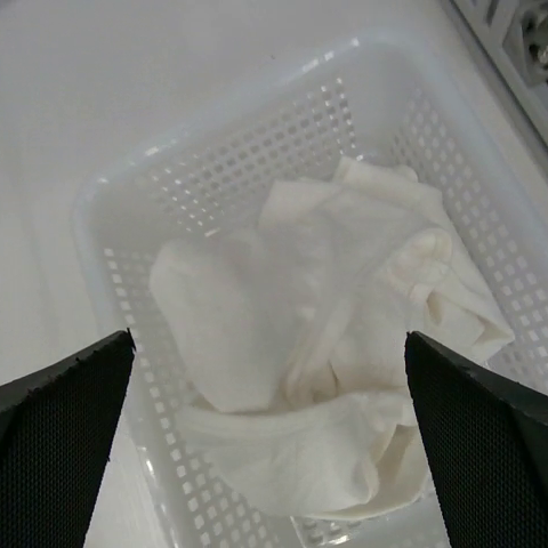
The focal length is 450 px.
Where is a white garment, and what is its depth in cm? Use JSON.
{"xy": [291, 311], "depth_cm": 24.1}
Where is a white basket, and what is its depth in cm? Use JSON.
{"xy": [375, 99], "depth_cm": 31.8}
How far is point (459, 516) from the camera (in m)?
0.105
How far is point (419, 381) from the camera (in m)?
0.133
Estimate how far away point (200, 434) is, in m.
0.241
